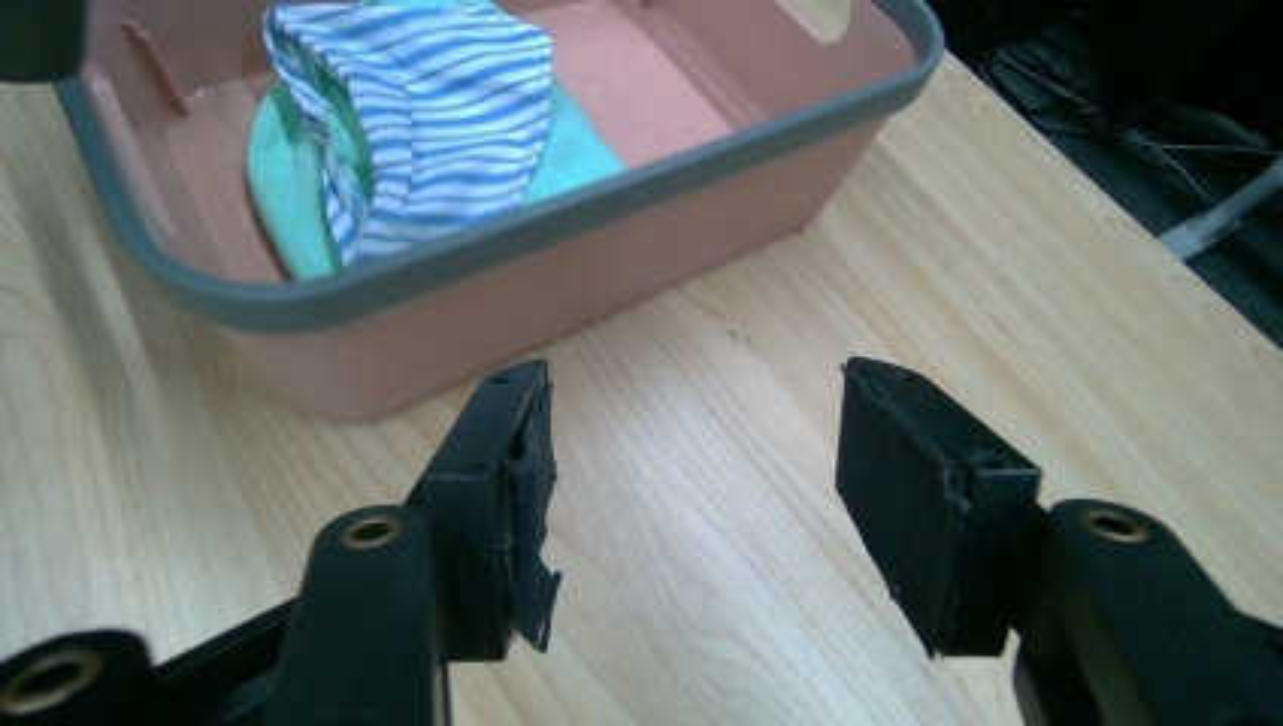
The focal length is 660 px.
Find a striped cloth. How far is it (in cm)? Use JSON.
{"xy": [440, 71], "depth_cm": 26.1}
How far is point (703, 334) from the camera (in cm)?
26.7
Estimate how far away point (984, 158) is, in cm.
35.4
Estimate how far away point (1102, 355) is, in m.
0.301
